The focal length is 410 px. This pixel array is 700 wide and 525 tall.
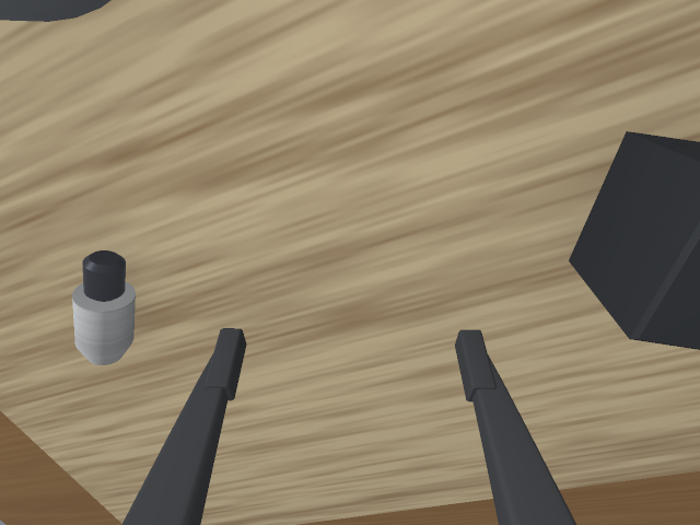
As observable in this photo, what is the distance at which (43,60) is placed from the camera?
0.350 feet

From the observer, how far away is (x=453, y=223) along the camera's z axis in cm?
11.9

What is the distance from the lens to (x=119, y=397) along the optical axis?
169 millimetres

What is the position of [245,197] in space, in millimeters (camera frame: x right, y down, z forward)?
(-31, -19, 120)

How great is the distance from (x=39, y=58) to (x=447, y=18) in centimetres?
10.4

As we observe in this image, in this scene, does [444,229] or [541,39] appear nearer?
[541,39]

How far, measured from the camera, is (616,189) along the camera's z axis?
0.335 ft

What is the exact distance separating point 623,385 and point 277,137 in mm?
141

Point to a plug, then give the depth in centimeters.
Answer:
(104, 308), 12.6 centimeters

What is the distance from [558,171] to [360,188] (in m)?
0.053

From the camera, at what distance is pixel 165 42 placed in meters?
0.102

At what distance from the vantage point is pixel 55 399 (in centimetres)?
17.3

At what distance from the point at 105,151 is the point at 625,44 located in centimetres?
13.6

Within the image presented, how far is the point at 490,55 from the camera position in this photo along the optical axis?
0.097 metres

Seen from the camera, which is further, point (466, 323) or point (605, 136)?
point (466, 323)

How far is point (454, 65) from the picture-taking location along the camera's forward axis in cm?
9.9

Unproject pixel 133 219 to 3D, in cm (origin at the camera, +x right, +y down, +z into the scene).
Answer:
(-6.7, -1.3, 12.7)
